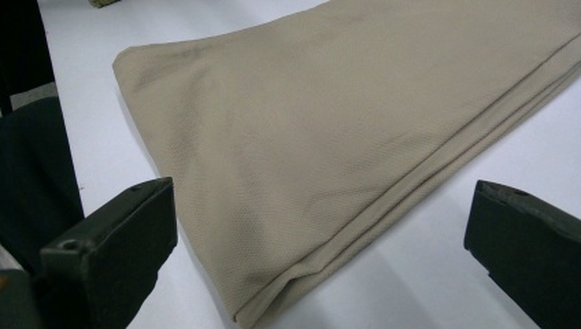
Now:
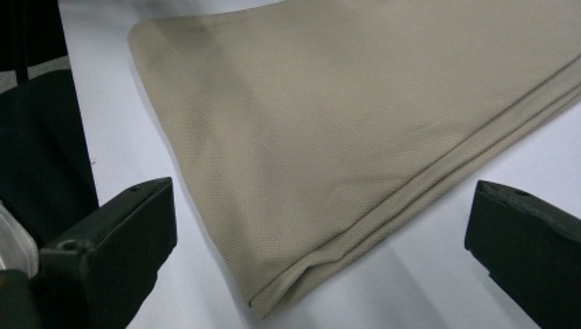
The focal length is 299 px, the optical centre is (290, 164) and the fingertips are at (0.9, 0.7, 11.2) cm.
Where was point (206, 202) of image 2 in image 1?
[191, 221]
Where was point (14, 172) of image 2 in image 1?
[2, 200]
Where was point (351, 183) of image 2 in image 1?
[330, 195]
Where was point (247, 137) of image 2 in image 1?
[229, 157]
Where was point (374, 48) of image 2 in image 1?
[350, 66]
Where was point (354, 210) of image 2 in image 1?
[333, 222]
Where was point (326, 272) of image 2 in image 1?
[309, 283]
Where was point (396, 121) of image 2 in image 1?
[372, 134]
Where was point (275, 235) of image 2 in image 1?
[257, 250]
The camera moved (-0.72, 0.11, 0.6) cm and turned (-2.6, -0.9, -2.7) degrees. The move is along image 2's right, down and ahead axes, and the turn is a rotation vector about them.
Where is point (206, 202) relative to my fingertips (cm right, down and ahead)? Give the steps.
In image 1: (191, 221)
Lens distortion: small
Without the rotation = (191, 221) rotated by (2.6, 0.9, 2.7) degrees = (195, 202)
Shift in x = 195 - 206 = -11 px
Pixels from centre = 195 - 290 = -95 px
Depth = (focal length * move right - pixels from centre * move ahead) / shift = (299 * (-0.72) - (-95) * 0.6) / (-11) = (-215.28 - (-57)) / (-11) = -158.28 / (-11) = 14.4 cm
Right of the camera = (x - centre x) * depth / focal length = (206 - 290) * 14.4 / 299 = -4.0 cm
Down from the camera = (y - centre y) * depth / focal length = (202 - 164) * 14.4 / 299 = 1.8 cm
From the fingertips = (right, down, depth) - fingertips = (-4.0, 1.8, 14.4) - (0.9, 0.7, 11.2) = (-4.9, 1.1, 3.2) cm
Is that point where the fingertips would close? no
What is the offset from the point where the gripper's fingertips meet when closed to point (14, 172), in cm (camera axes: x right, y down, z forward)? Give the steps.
In image 1: (2, 200)
Lens distortion: small
Without the rotation = (2, 200) rotated by (2.6, 0.9, 2.7) degrees = (11, 173)
Shift in x = 11 - 14 = -3 px, too small to triangulate
Depth by eye ~ 23.8 cm
Right of the camera ~ -22.2 cm
Down from the camera ~ 0.6 cm
From the fingertips = (right, down, depth) - fingertips = (-22.2, 0.6, 23.8) - (0.9, 0.7, 11.2) = (-23.1, -0.1, 12.6) cm
Is that point where the fingertips would close? no
